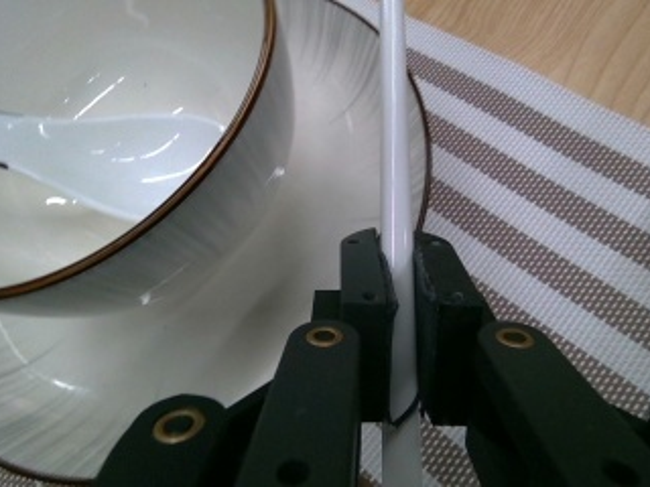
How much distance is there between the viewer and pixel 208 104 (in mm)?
162

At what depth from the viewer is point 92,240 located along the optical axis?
15.8 centimetres

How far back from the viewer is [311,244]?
15.4 centimetres

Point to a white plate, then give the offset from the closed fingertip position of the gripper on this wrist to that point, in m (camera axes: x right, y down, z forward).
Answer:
(258, 305), offset (-0.039, 0.014, 0.037)

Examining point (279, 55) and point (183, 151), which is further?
point (183, 151)

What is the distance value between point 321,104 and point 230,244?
0.266 ft

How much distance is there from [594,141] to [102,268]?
159mm

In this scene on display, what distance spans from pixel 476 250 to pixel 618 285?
4.4 cm

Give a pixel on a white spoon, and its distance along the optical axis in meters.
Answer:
(76,138), 0.139 meters

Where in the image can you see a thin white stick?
(393, 122)

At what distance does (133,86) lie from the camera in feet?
0.520

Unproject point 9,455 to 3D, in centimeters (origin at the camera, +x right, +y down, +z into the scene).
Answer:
(-8.4, 5.7, 12.2)

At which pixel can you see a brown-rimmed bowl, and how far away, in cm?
(226,191), 9.8 cm

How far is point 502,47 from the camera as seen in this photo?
0.578ft

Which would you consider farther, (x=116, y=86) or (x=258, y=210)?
(x=116, y=86)

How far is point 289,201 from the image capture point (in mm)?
163

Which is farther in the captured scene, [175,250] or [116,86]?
[116,86]

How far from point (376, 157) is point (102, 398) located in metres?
0.119

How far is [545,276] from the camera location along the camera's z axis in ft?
0.451

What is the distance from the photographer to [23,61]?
14.3cm

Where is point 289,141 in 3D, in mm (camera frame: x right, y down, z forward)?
(-10, -28, 122)
